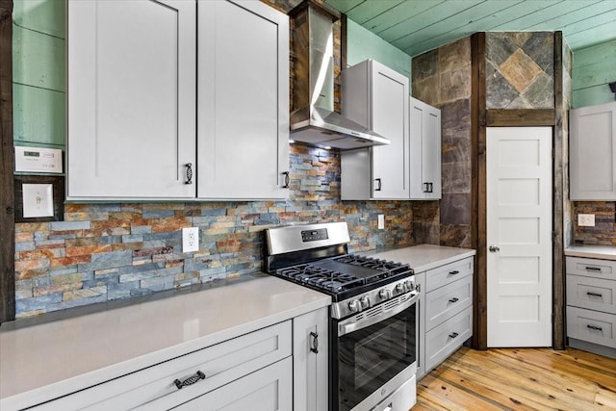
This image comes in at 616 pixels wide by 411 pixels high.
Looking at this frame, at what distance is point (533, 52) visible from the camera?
291cm

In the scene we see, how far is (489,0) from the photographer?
2.38 meters

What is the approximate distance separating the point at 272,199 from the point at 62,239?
941 mm

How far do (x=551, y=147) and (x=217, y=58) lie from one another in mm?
2960

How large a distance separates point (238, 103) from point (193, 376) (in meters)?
1.19

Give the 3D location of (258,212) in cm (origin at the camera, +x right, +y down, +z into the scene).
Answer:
(-32, 4, 204)

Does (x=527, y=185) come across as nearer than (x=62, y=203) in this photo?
No

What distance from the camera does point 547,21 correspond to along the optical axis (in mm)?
2693

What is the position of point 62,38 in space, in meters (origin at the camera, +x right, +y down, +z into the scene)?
(-1.02, -0.69, 1.32)

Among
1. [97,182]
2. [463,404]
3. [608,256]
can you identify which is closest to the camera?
[97,182]

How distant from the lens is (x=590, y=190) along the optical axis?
9.80 ft

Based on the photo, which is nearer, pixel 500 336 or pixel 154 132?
pixel 154 132

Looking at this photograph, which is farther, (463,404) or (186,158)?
(463,404)

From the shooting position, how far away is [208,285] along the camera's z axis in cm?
174

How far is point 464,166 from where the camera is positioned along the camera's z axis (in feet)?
9.84

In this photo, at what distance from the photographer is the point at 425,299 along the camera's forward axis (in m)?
2.30

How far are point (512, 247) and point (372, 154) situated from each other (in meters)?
1.69

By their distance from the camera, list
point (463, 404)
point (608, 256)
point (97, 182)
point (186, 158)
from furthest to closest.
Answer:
point (608, 256)
point (463, 404)
point (186, 158)
point (97, 182)

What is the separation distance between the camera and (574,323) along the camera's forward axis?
288cm

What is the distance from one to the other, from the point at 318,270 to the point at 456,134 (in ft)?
6.69

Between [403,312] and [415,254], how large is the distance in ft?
2.57

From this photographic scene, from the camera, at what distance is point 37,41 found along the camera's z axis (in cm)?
127

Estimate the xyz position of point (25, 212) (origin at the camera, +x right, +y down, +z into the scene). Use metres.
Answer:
(-1.11, 0.03, 1.25)
